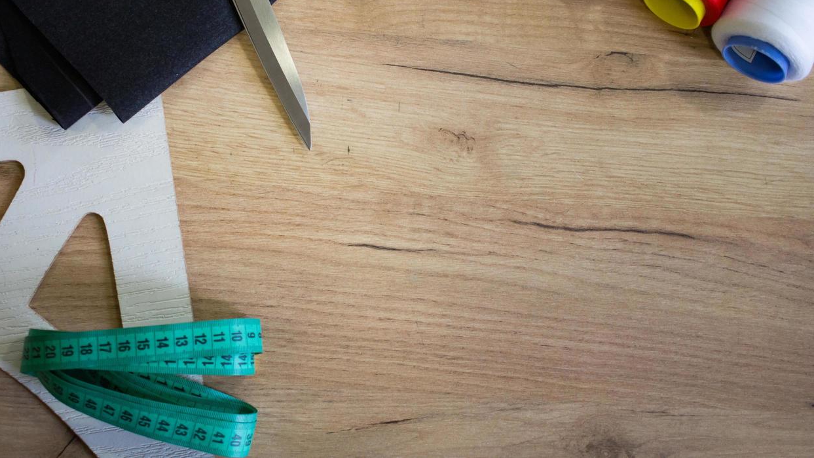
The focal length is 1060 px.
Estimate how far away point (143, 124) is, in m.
0.528
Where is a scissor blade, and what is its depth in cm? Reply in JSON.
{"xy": [271, 47], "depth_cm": 52.4}
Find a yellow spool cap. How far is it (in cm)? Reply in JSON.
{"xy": [674, 4], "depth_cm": 55.6}
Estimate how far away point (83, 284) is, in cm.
52.1
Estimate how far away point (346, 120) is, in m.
0.540
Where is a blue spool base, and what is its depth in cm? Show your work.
Location: (756, 59)
Endpoints: (723, 46), (786, 73)
Size in pixels = sqrt((786 - 723)**2 + (73 - 46)**2) = 69 px
Physical size ~ 3.5 cm
Distance = focal length * physical size / size in pixels = 1060 * 3.5 / 69 = 53.8 cm
